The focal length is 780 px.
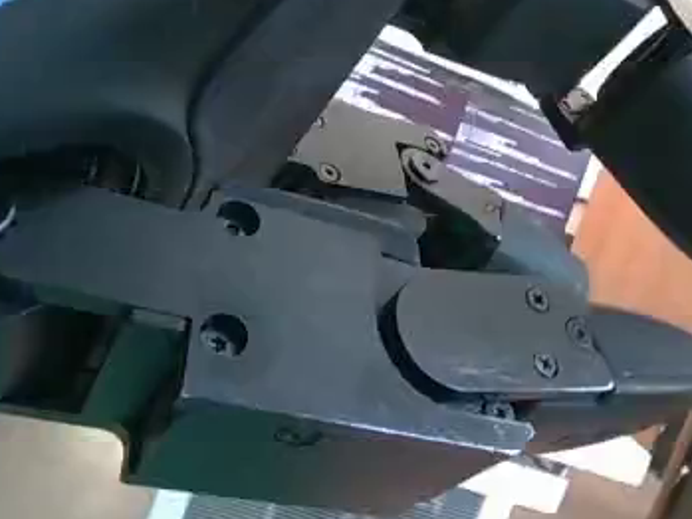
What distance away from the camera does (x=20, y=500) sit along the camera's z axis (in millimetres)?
1846

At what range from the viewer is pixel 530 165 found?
1.29 metres

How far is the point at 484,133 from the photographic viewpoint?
4.213 feet

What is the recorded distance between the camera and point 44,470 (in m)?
2.02

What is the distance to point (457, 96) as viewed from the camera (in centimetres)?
127.8

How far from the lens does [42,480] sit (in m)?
1.97

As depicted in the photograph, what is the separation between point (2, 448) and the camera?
2054 mm
